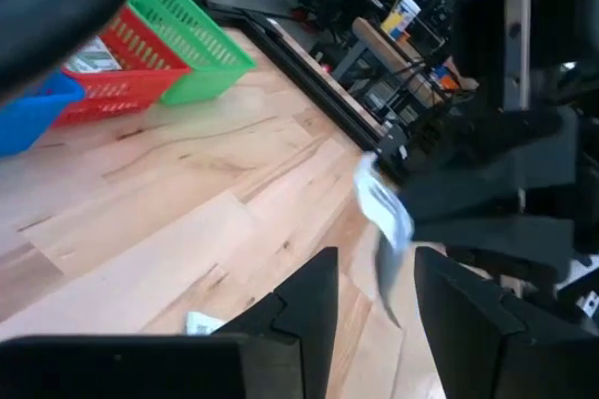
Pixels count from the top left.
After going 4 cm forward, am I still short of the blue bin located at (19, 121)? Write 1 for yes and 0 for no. 1
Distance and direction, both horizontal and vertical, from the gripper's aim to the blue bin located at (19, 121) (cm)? 18.2 cm to the left and 3.2 cm up
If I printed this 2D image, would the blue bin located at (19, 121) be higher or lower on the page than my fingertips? higher
